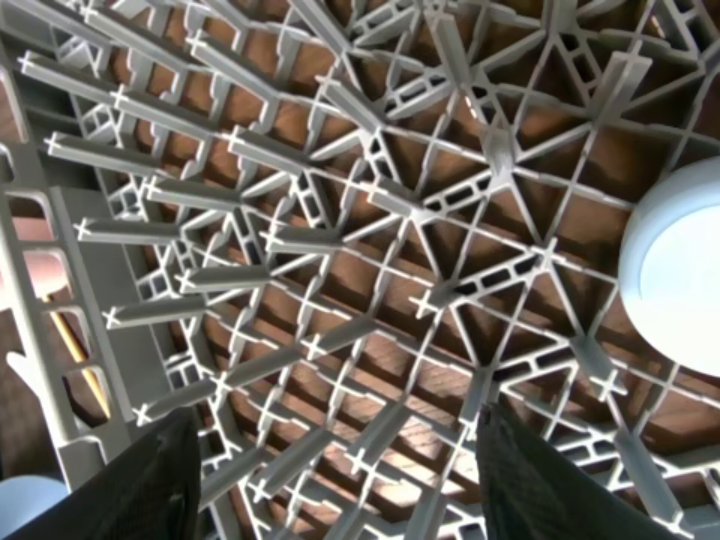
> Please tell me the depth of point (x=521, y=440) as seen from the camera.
It's roughly 8.3 centimeters from the lens.
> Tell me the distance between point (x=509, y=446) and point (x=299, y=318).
My estimate is 22.4 centimeters.
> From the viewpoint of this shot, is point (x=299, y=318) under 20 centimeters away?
No
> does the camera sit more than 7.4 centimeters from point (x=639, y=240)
Yes
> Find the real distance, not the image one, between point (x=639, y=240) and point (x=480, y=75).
Close to 15.2 centimeters.
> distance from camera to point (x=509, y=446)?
8.5 centimeters from the camera.
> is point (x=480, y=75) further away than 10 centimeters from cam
Yes
